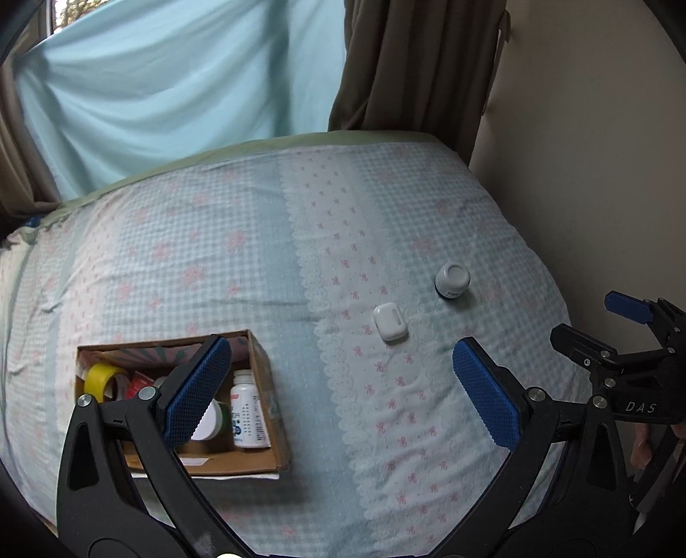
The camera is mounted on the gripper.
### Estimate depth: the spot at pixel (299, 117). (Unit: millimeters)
850 mm

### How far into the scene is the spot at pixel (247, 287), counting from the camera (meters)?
0.420 m

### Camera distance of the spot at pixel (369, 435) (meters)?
0.307 m

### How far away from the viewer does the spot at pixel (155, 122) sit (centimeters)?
65.9 cm

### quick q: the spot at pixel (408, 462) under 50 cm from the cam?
yes

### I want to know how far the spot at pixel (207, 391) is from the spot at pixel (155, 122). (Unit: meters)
0.996 m

